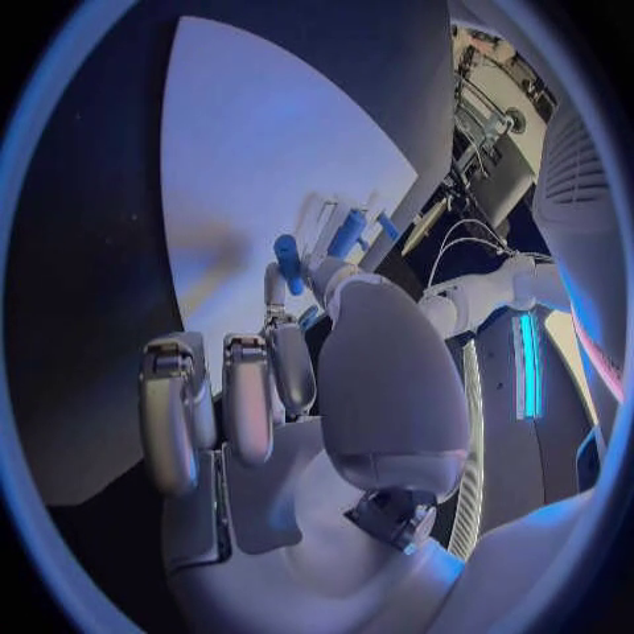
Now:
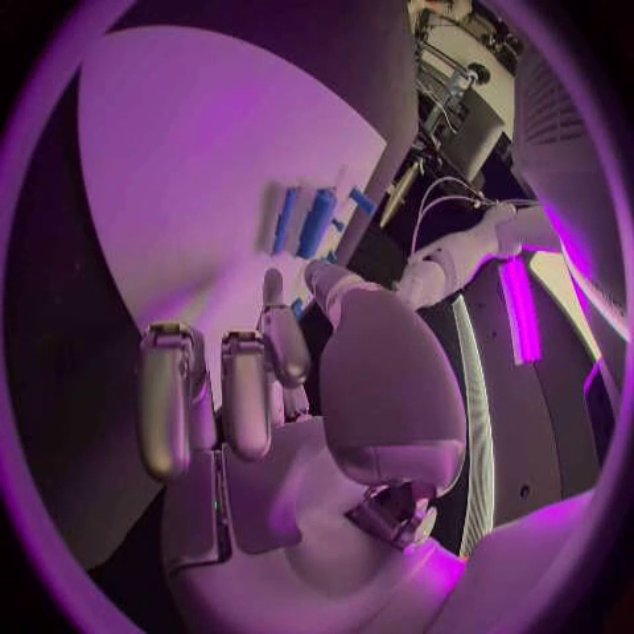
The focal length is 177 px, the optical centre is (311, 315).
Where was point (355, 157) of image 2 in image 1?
[387, 185]
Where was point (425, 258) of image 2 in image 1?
[441, 293]
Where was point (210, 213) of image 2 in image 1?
[255, 207]
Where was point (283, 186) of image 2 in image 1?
[321, 200]
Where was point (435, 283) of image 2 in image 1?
[447, 320]
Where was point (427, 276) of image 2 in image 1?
[439, 312]
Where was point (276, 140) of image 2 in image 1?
[321, 157]
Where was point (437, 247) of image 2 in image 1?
[454, 285]
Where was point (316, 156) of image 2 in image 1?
[352, 178]
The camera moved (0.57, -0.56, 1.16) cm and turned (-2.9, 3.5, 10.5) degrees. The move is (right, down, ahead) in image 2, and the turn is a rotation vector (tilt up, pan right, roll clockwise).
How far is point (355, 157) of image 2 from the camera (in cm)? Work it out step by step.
Match in image 1: (387, 185)
Lens distortion: too large to triangulate
Depth by eye ≈ 18.5 cm
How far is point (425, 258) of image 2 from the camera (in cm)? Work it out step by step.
Match in image 1: (441, 293)
Lens distortion: too large to triangulate
Depth by eye ≈ 34.7 cm
